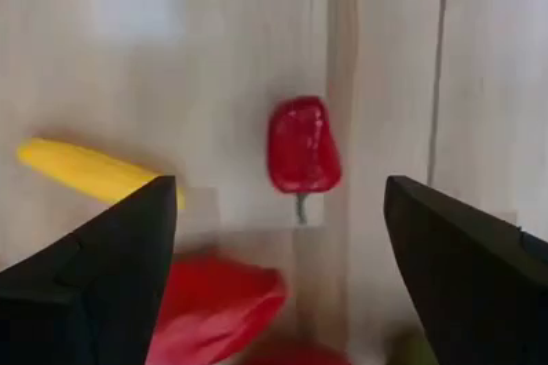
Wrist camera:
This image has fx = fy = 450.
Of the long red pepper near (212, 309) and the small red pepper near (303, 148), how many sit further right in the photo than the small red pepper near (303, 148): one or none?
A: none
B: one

A

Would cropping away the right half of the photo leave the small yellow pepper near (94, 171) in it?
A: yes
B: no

A

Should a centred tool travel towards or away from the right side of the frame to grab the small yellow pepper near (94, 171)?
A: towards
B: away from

B

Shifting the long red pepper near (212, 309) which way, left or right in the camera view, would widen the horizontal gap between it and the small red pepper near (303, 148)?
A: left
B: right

A

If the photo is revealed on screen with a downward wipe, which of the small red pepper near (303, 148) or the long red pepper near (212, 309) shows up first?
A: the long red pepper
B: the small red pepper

B

